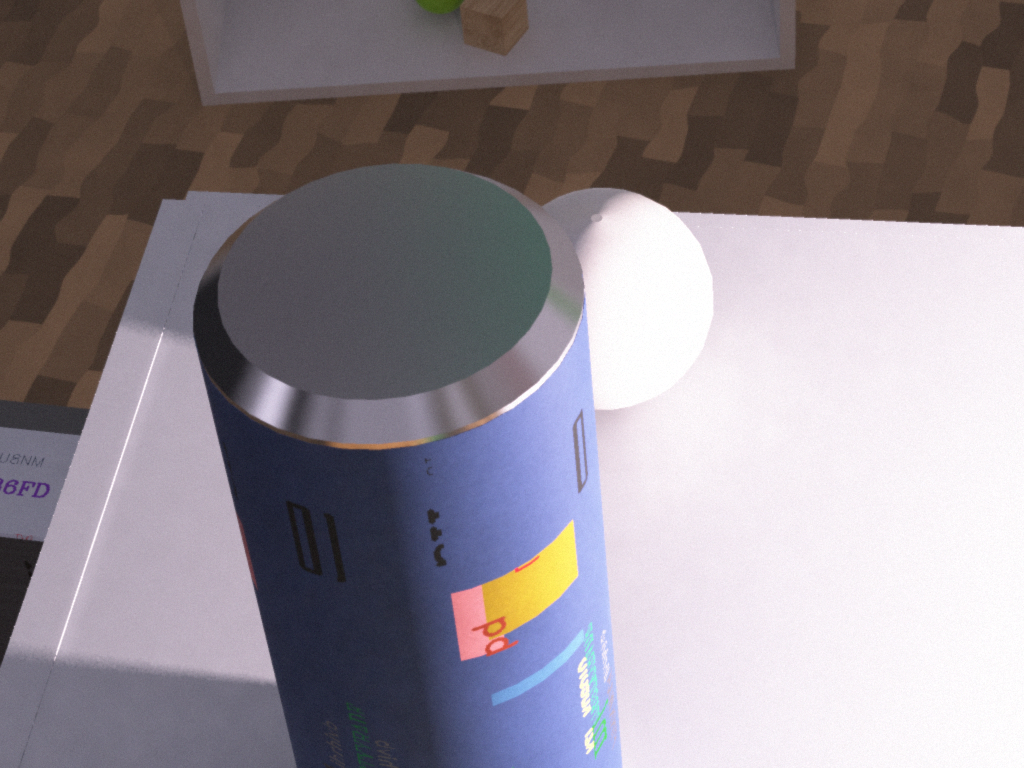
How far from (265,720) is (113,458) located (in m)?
0.073

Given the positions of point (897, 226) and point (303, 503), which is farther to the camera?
point (897, 226)

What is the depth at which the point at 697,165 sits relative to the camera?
257.0 cm

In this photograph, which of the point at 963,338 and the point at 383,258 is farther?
the point at 963,338

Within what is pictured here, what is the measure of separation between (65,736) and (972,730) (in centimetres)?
16.1

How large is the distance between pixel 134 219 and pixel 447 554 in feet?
7.460

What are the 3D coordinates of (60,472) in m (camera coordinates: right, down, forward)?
(-0.133, 0.026, 0.751)

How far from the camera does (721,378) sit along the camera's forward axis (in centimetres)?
50.8

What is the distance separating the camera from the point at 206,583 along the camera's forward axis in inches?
18.96

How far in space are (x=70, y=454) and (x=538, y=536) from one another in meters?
0.426

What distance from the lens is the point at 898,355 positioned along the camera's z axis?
50.8 cm

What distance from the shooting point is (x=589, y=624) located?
1.239ft

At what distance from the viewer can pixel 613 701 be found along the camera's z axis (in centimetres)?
40.3

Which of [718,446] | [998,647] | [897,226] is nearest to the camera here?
[998,647]

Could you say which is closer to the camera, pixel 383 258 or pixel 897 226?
pixel 383 258

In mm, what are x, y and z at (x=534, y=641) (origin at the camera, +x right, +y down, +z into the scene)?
(3, 37, 365)

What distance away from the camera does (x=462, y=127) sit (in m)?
2.637

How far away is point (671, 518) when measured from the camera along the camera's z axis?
0.484 m

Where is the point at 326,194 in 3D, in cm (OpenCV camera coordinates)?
(-2.6, -2.6, 35.4)

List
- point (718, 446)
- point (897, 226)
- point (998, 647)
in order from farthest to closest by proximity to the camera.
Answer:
point (897, 226), point (718, 446), point (998, 647)

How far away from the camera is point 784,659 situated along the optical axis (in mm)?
459

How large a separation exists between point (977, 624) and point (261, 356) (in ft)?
0.589

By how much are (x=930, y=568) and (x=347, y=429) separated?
17.6 cm
